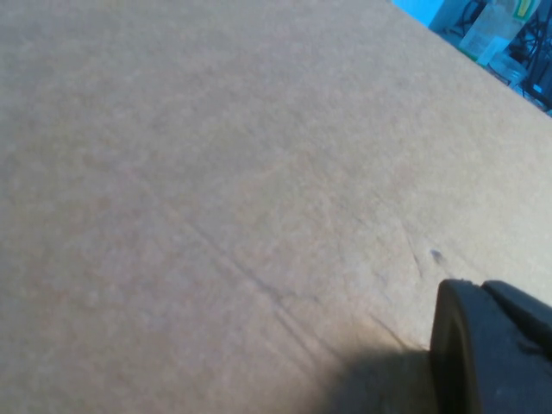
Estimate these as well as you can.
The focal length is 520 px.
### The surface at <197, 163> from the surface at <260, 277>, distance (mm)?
33 mm

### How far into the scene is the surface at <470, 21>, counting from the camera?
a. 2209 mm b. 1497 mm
a

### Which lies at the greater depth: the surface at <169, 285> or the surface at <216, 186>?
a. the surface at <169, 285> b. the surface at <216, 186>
b

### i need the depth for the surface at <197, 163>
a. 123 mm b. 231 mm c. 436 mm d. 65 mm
a

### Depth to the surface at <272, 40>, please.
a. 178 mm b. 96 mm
a

